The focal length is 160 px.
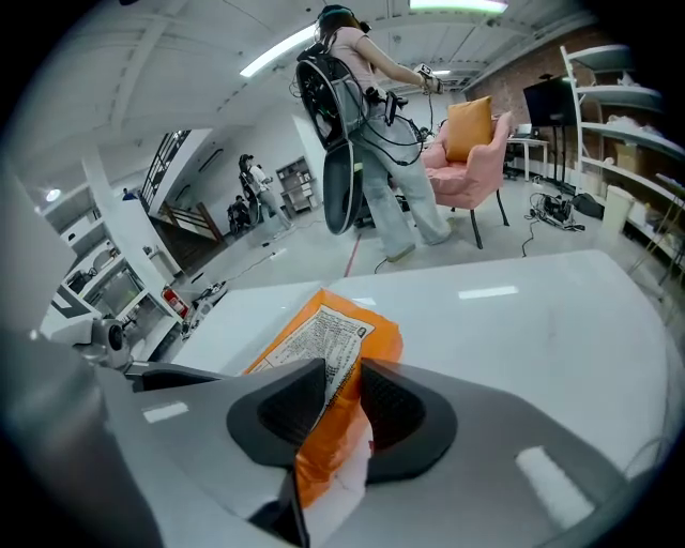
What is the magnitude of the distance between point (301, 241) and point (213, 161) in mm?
4250

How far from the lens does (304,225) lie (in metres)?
2.68

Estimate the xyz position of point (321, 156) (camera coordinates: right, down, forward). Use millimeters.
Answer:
(-565, -3383, 3850)

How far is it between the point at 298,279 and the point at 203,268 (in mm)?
1823

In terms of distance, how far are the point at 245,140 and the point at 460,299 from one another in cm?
508.4

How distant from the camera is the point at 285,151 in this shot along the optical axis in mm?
3154

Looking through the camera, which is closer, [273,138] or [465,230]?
[465,230]

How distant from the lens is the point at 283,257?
1.78 m

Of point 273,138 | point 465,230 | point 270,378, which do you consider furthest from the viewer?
point 273,138

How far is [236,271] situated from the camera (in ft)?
6.74

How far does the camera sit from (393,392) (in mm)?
71

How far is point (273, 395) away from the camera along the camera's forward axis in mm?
61

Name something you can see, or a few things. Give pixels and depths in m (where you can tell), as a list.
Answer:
- pink chair [484, 178]
- bag [345, 334]: 0.113 m

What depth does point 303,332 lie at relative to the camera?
12.2 cm

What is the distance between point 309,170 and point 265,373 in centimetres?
426.7

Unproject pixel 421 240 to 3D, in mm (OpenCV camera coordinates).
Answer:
(594, -291, 1130)

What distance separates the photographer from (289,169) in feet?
11.14

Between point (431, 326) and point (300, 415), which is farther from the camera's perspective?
point (431, 326)
